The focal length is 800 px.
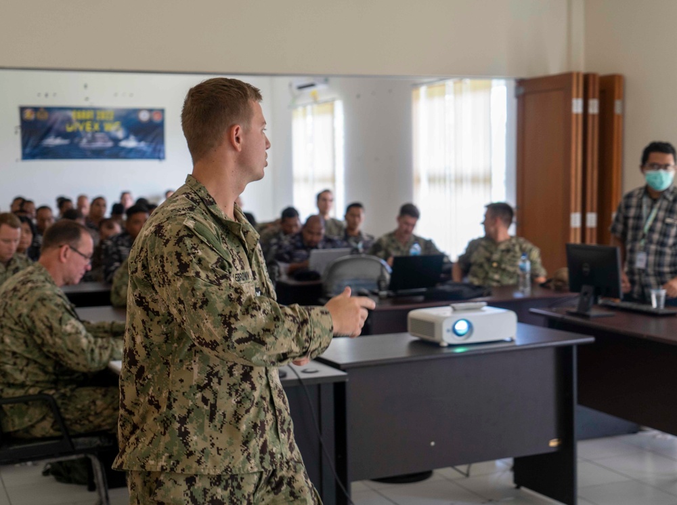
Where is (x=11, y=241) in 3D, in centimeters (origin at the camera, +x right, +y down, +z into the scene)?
(-199, -7, 484)

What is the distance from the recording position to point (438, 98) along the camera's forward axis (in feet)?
29.9

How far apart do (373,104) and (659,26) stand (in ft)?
15.7

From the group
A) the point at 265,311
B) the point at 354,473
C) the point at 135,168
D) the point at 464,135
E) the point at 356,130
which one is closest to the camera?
the point at 265,311

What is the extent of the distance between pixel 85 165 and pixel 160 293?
11970 mm

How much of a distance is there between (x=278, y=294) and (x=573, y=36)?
334cm

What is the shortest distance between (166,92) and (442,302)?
953 centimetres

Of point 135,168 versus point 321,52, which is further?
point 135,168

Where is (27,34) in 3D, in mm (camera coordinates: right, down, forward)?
(-2095, -1468, 5375)

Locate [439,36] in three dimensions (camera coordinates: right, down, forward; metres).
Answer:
(0.81, -1.74, 6.43)

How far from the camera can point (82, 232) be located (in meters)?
3.27

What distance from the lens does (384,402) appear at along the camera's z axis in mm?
3039

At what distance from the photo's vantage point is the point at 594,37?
22.1 feet

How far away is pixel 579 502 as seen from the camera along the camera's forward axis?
3527 mm

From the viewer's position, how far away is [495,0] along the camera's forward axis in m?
6.58

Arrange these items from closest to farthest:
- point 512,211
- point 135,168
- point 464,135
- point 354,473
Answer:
point 354,473, point 512,211, point 464,135, point 135,168

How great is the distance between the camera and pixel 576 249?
4.05 m

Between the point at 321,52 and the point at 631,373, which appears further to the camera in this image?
the point at 321,52

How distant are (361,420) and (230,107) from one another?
1730mm

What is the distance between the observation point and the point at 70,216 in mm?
7383

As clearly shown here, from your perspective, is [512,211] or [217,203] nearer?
[217,203]

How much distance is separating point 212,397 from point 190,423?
0.06 meters

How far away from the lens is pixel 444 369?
315 centimetres
